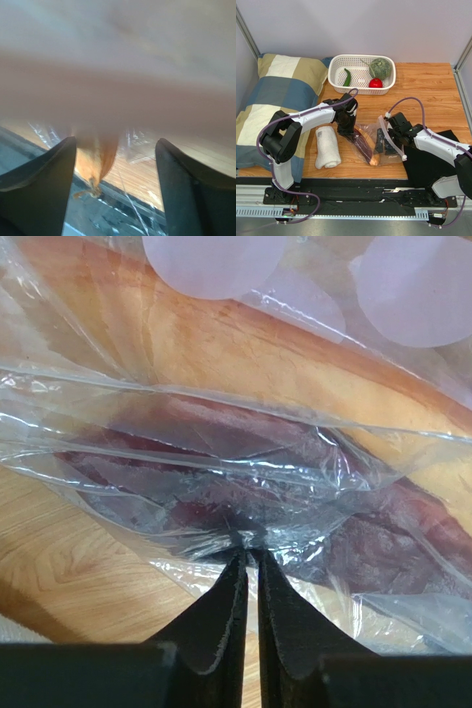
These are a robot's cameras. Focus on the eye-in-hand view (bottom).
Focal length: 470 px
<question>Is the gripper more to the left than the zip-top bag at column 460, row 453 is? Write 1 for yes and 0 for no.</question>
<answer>1</answer>
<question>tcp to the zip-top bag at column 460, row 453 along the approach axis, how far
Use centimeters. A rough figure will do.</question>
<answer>around 6 centimeters</answer>
